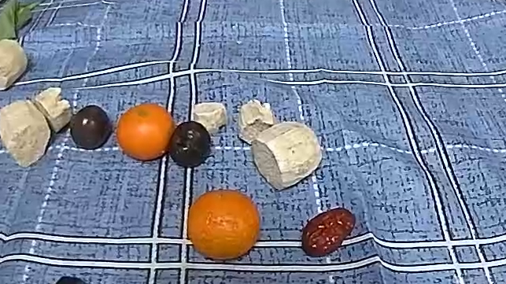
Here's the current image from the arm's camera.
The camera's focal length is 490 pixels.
Q1. If this photo were rotated a full 360 degrees, would the dark brown fruit near 90,124 end up to the right or left of the orange near 222,220?
A1. left

Q2. Drag the dark brown fruit near 90,124 horizontally toward the nearest side edge of the frame. Which of its sides is at the front, left or right?
A2. left

